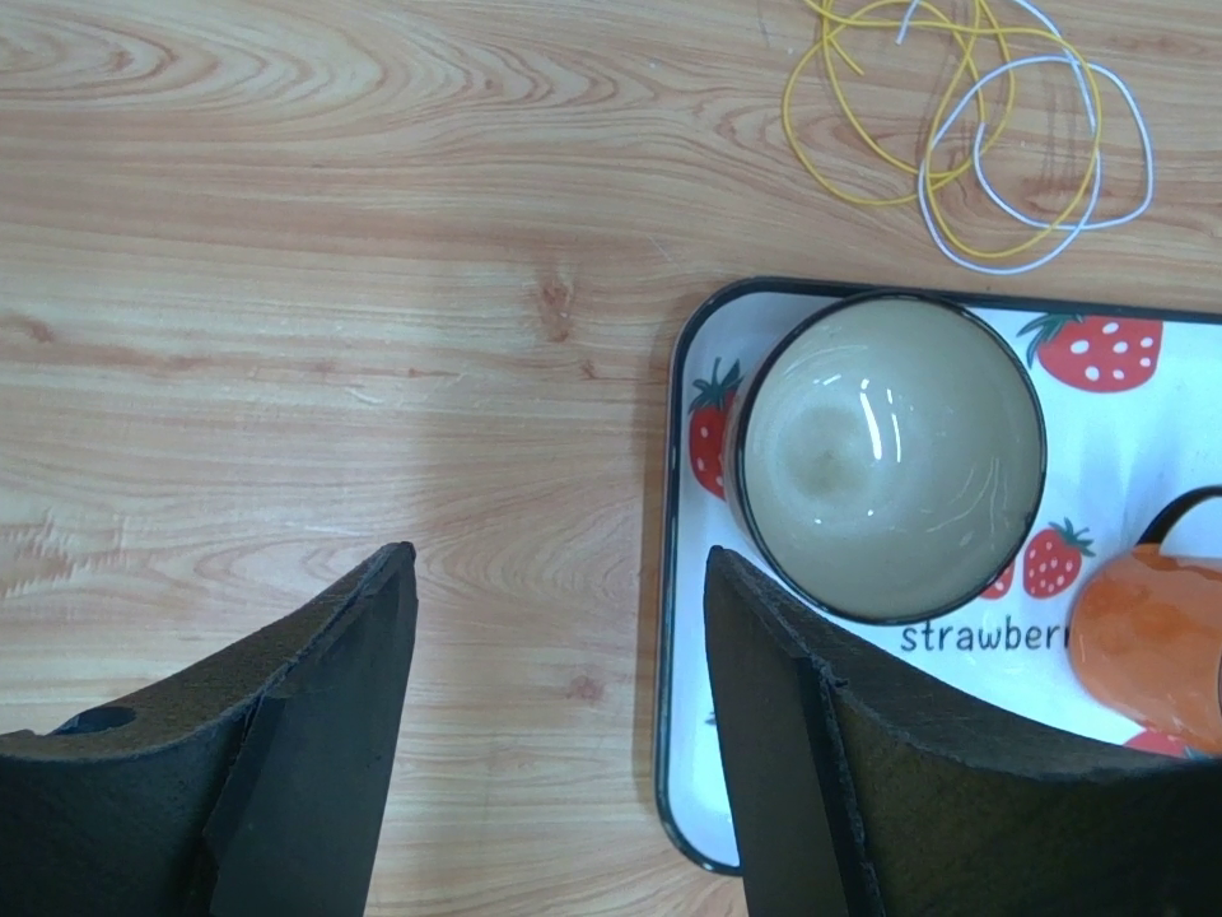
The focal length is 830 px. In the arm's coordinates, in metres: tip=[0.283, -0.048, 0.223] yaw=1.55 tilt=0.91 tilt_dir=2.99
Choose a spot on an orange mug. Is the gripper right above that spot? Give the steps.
Orange mug: at (1217, 645)
Going straight down, the gripper lands at: (483, 520)
Offset right in the image ≈ 0.287 m
Offset up in the image ≈ -0.045 m
Image right, in the arm's axes = (cos(yaw), sin(yaw)) = (cos(1.55), sin(1.55)) = (0.021, 1.000)
Image up, in the arm's axes = (-sin(yaw), cos(yaw)) = (-1.000, 0.021)
Move = offset right × image right + offset up × image up = 0.287 × (0.021, 1.000) + (-0.045) × (-1.000, 0.021) = (0.051, 0.286) m
Goal = tip + move = (0.283, -0.048) + (0.051, 0.286) = (0.334, 0.238) m
Length of the move = √(0.051² + 0.286²) = 0.291 m
Lined up (within 0.02 m)? 0.291 ≥ 0.02, so no
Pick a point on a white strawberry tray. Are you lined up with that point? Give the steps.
White strawberry tray: at (1194, 399)
Going straight down, the gripper lands at: (483, 520)
Offset right in the image ≈ 0.358 m
Offset up in the image ≈ 0.062 m
Image right, in the arm's axes = (cos(yaw), sin(yaw)) = (cos(1.55), sin(1.55)) = (0.021, 1.000)
Image up, in the arm's axes = (-sin(yaw), cos(yaw)) = (-1.000, 0.021)
Move = offset right × image right + offset up × image up = 0.358 × (0.021, 1.000) + 0.062 × (-1.000, 0.021) = (-0.054, 0.359) m
Goal = tip + move = (0.283, -0.048) + (-0.054, 0.359) = (0.229, 0.311) m
Length of the move = √((-0.054)² + 0.359²) = 0.363 m
Lined up (within 0.02 m)? 0.363 ≥ 0.02, so no
